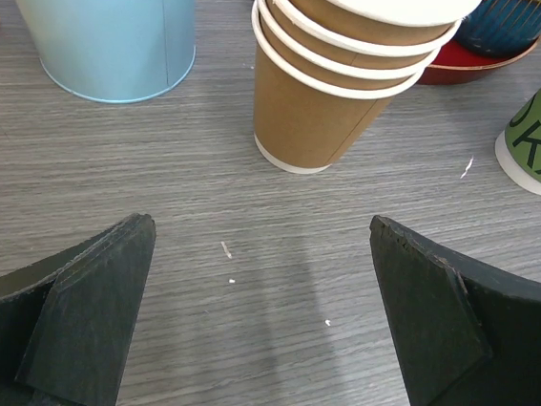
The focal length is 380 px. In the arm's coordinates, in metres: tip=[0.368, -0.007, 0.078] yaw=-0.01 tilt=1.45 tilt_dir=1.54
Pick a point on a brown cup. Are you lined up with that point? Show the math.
Brown cup: at (341, 21)
Where the gripper would land if lowered vertically: (245, 276)
Offset right in the image ≈ 0.020 m
Offset up in the image ≈ 0.054 m
Image right, in the arm's axes = (cos(yaw), sin(yaw)) = (cos(-0.01), sin(-0.01)) = (1.000, -0.010)
Image up, in the arm's axes = (-sin(yaw), cos(yaw)) = (0.010, 1.000)
Move = offset right × image right + offset up × image up = 0.020 × (1.000, -0.010) + 0.054 × (0.010, 1.000) = (0.021, 0.054) m
New position = tip + move = (0.368, -0.007) + (0.021, 0.054) = (0.389, 0.047) m
Distance to move = √(0.021² + 0.054²) = 0.058 m
Lined up (within 0.02 m)? 0.058 ≥ 0.02, so no
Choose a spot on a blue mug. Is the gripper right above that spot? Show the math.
Blue mug: at (533, 4)
Where the gripper would land if lowered vertically: (245, 276)
Offset right in the image ≈ 0.211 m
Offset up in the image ≈ 0.201 m
Image right, in the arm's axes = (cos(yaw), sin(yaw)) = (cos(-0.01), sin(-0.01)) = (1.000, -0.010)
Image up, in the arm's axes = (-sin(yaw), cos(yaw)) = (0.010, 1.000)
Move = offset right × image right + offset up × image up = 0.211 × (1.000, -0.010) + 0.201 × (0.010, 1.000) = (0.213, 0.199) m
New position = tip + move = (0.368, -0.007) + (0.213, 0.199) = (0.581, 0.192) m
Distance to move = √(0.213² + 0.199²) = 0.291 m
Lined up (within 0.02 m)? 0.291 ≥ 0.02, so no
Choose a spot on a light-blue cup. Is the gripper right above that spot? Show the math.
Light-blue cup: at (110, 13)
Where the gripper would land if lowered vertically: (245, 276)
Offset right in the image ≈ -0.081 m
Offset up in the image ≈ 0.110 m
Image right, in the arm's axes = (cos(yaw), sin(yaw)) = (cos(-0.01), sin(-0.01)) = (1.000, -0.010)
Image up, in the arm's axes = (-sin(yaw), cos(yaw)) = (0.010, 1.000)
Move = offset right × image right + offset up × image up = -0.081 × (1.000, -0.010) + 0.110 × (0.010, 1.000) = (-0.080, 0.111) m
New position = tip + move = (0.368, -0.007) + (-0.080, 0.111) = (0.288, 0.104) m
Distance to move = √((-0.080)² + 0.111²) = 0.137 m
Lined up (within 0.02 m)? 0.137 ≥ 0.02, so no
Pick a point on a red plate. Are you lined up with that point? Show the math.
Red plate: at (445, 71)
Where the gripper would land if lowered vertically: (245, 276)
Offset right in the image ≈ 0.147 m
Offset up in the image ≈ 0.157 m
Image right, in the arm's axes = (cos(yaw), sin(yaw)) = (cos(-0.01), sin(-0.01)) = (1.000, -0.010)
Image up, in the arm's axes = (-sin(yaw), cos(yaw)) = (0.010, 1.000)
Move = offset right × image right + offset up × image up = 0.147 × (1.000, -0.010) + 0.157 × (0.010, 1.000) = (0.149, 0.156) m
New position = tip + move = (0.368, -0.007) + (0.149, 0.156) = (0.517, 0.149) m
Distance to move = √(0.149² + 0.156²) = 0.216 m
Lined up (within 0.02 m)? 0.216 ≥ 0.02, so no
